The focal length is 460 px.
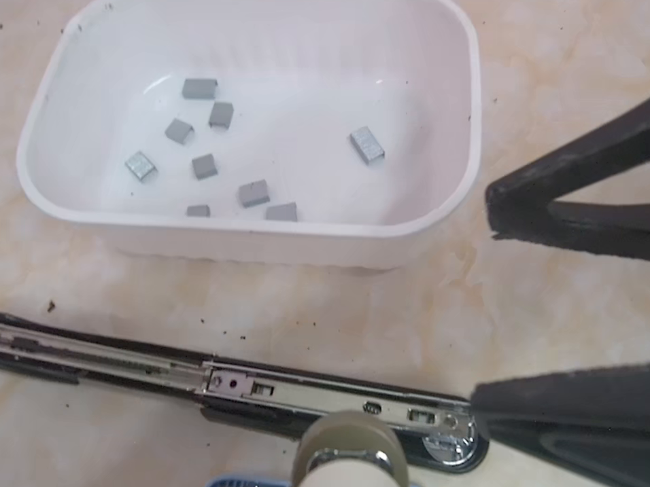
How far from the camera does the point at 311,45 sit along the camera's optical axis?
1.057 ft

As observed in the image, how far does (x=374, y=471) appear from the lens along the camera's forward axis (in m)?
0.081

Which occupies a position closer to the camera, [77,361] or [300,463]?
[300,463]

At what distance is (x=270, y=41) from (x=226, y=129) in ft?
0.208

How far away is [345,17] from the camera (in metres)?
0.304

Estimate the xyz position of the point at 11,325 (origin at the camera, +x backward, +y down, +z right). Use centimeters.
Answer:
(-25.2, 4.2, -16.9)

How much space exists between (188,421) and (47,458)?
7.8 cm

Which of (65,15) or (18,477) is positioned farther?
(65,15)

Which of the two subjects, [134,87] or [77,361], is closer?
[77,361]

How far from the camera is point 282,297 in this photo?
10.84 inches

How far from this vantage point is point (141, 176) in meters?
0.316

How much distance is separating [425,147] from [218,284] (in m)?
0.159

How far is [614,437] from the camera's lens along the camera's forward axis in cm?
6.9

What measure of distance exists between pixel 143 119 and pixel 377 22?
17.5 centimetres

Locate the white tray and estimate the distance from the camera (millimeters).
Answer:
(469, 83), 251 millimeters

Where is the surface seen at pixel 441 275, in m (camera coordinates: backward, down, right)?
(-0.272, 0.019, 0.071)

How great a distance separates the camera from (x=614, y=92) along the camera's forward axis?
1.042ft

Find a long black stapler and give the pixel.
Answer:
[105,358]

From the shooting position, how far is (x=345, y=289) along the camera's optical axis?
27.4 centimetres
